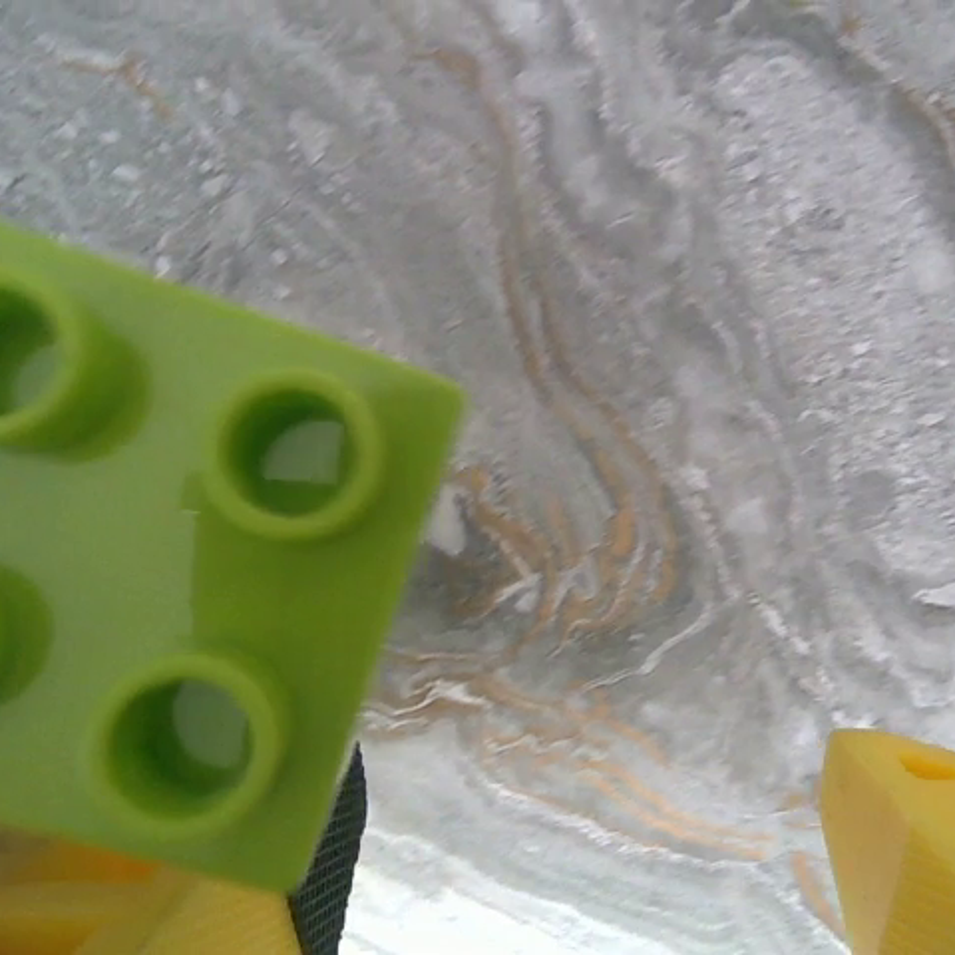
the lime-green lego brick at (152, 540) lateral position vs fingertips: 0.027m left.
